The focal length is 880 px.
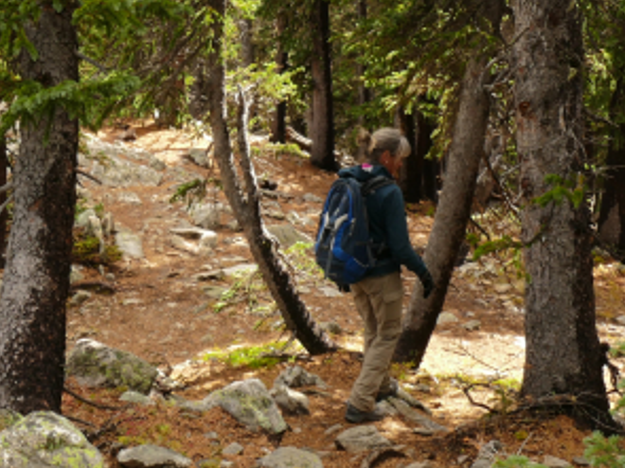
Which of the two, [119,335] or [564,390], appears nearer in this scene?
[564,390]

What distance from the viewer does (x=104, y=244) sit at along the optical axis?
65.1 feet

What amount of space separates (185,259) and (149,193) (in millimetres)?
4412

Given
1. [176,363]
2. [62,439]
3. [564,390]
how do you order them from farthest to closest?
[176,363]
[564,390]
[62,439]

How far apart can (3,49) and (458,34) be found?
207 inches

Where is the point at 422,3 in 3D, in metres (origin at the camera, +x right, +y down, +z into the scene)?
(1.37, -2.89, 10.97)

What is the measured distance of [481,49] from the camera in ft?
34.2

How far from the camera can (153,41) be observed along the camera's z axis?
38.0 ft

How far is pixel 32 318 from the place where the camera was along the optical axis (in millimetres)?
7691

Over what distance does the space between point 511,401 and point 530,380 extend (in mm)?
599

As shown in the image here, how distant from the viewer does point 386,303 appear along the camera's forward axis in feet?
28.8

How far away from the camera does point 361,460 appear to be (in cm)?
854

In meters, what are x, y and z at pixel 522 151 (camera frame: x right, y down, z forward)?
(2.05, -0.82, 8.68)

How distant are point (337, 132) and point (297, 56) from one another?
5.00m

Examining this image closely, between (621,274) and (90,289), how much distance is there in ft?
38.4

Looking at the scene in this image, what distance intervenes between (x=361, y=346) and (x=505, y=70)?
5.47 metres

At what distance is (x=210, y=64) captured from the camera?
428 inches

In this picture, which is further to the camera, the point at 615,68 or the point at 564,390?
the point at 615,68

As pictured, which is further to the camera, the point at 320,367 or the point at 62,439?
the point at 320,367

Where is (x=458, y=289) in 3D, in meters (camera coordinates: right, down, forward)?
(3.00, 1.12, 18.33)

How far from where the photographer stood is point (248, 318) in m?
16.1

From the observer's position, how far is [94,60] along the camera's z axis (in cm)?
1024

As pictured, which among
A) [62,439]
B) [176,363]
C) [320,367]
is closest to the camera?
[62,439]
